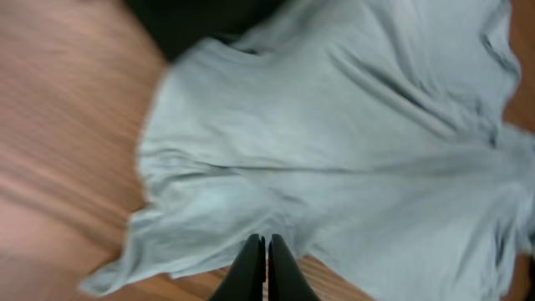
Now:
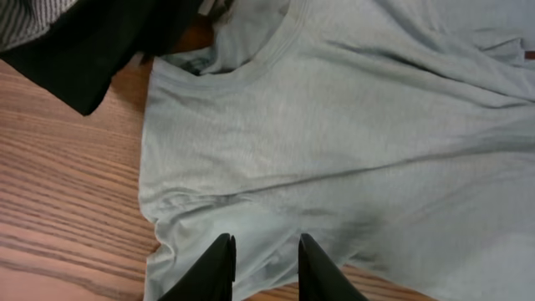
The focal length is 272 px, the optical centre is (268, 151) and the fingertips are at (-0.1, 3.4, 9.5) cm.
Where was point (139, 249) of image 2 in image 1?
[126, 199]
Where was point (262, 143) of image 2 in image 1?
[262, 126]
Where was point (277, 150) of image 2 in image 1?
[273, 135]
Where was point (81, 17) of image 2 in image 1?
out of view
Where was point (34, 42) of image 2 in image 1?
out of view
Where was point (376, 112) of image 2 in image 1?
[360, 123]
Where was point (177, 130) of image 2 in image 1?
[192, 95]
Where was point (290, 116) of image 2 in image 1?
[292, 109]
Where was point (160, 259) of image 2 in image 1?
[146, 217]
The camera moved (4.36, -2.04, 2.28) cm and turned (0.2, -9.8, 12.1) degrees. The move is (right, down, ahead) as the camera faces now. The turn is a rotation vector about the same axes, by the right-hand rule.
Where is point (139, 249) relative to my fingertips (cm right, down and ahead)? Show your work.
In image 1: (126, 199)
Lens distortion: small
Without the rotation = (126, 199) rotated by (-0.2, 9.8, -12.1) degrees = (193, 219)
Disparity in x = 193 − 139 = 54 px
Pixels from centre = 193 − 268 = -75 px
Depth = (focal length × move right − pixels from centre × move ahead) / disparity = (272 × 4.36 − (-75) × 2.28) / 54 = (1185.92 − (-171)) / 54 = 1356.92 / 54 = 25.1 cm
Right of the camera ≈ -12.1 cm
Down from the camera ≈ 9.2 cm
From the fingertips = (right, down, depth) − fingertips = (-12.1, 9.2, 25.1) − (-0.1, 3.4, 9.5) = (-12.0, 5.8, 15.6) cm
Between the fingers? no
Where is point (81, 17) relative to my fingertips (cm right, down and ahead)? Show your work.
In image 1: out of view, so can't triangulate
Depth by eye ≈ 11.9 cm
Right of the camera ≈ -8.3 cm
Down from the camera ≈ -6.0 cm
From the fingertips = (right, down, depth) − fingertips = (-8.3, -6.0, 11.9) − (-0.1, 3.4, 9.5) = (-8.2, -9.4, 2.4) cm
Between the fingers? no
